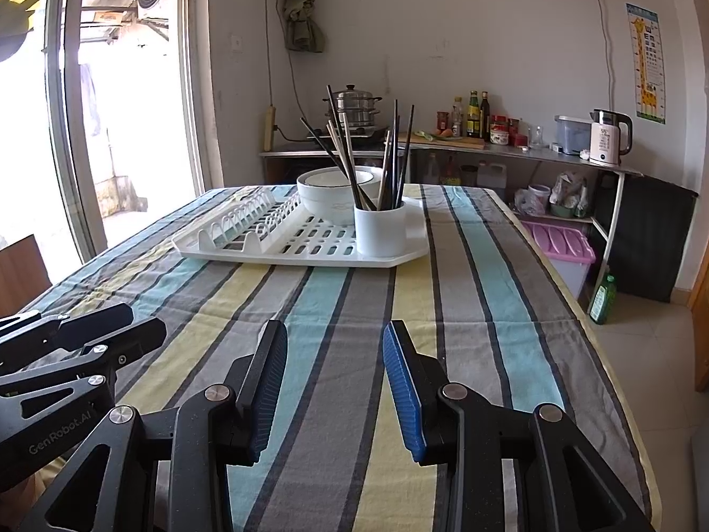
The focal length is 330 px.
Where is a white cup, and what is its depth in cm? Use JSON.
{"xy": [380, 230], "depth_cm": 39.7}
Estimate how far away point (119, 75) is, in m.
2.37
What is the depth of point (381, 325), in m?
0.30
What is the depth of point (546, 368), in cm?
22.4
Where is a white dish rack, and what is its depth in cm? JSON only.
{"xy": [321, 242], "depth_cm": 47.7}
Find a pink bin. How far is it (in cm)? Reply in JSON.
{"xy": [566, 247], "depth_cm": 121.6}
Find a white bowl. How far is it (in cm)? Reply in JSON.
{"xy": [324, 189], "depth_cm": 48.2}
